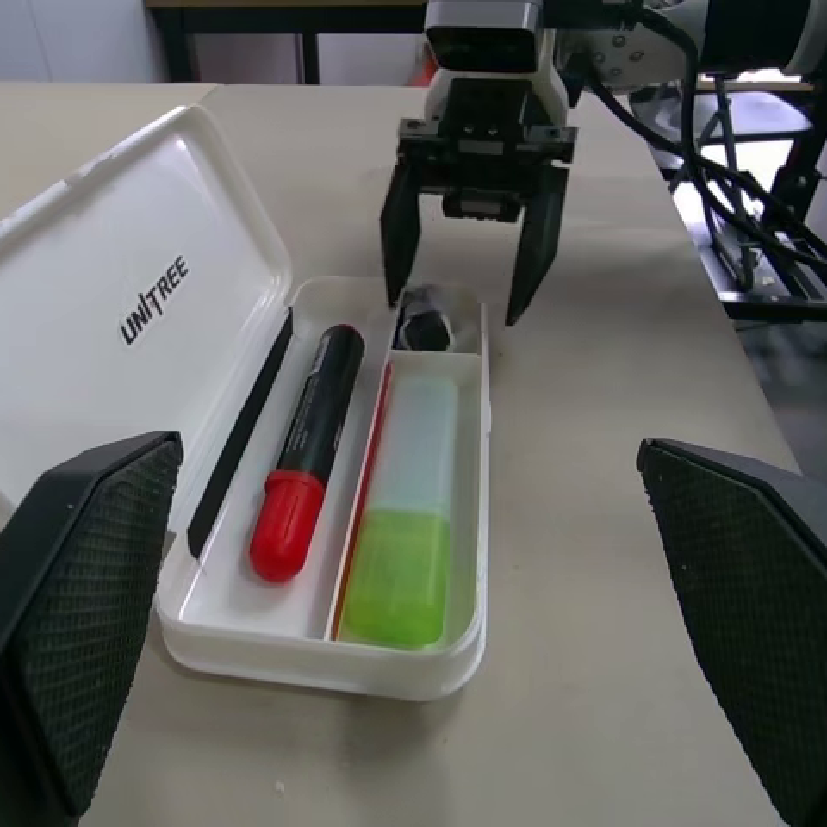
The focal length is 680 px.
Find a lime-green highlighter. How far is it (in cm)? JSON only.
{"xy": [395, 598], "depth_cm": 17.1}
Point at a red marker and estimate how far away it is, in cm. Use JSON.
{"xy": [295, 483], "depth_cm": 20.5}
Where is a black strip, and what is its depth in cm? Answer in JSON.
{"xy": [216, 491], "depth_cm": 20.8}
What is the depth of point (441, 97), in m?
0.291
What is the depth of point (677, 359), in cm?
27.1
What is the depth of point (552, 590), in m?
0.184
